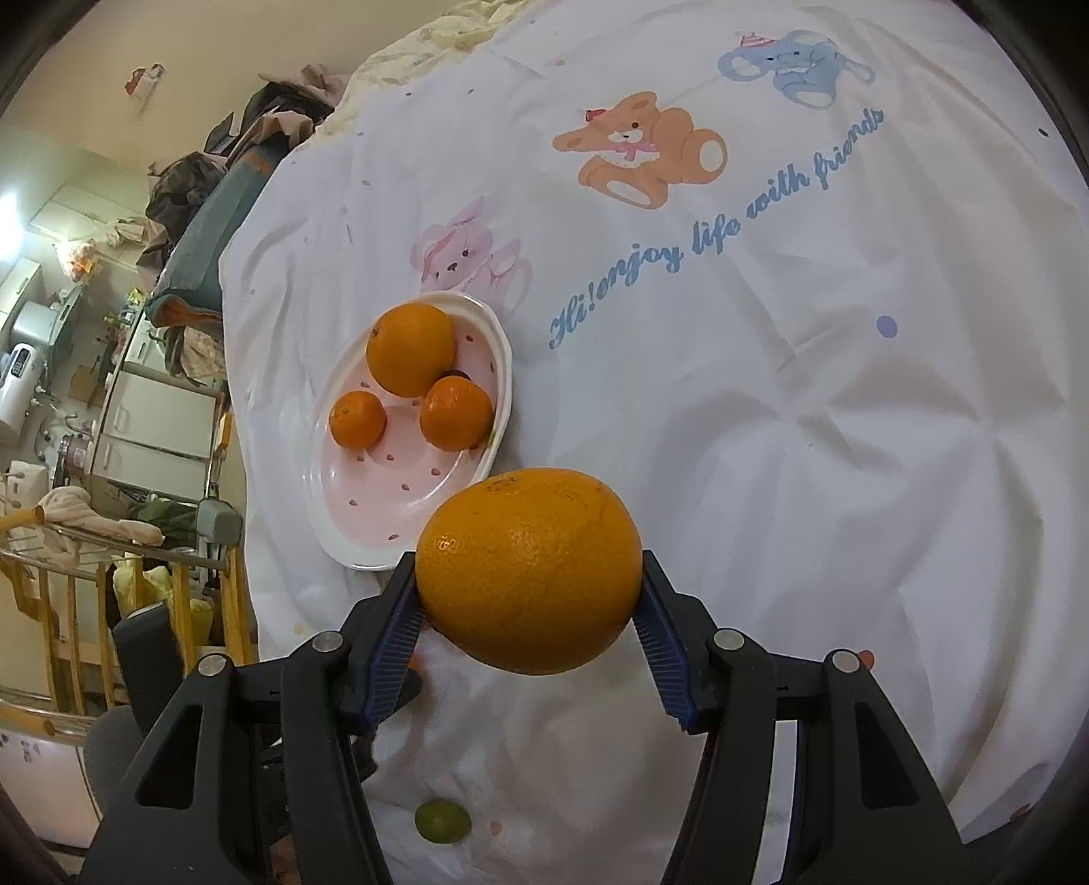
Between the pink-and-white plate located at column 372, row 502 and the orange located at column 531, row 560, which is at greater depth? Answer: pink-and-white plate
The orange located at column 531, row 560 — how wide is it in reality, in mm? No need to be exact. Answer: 59
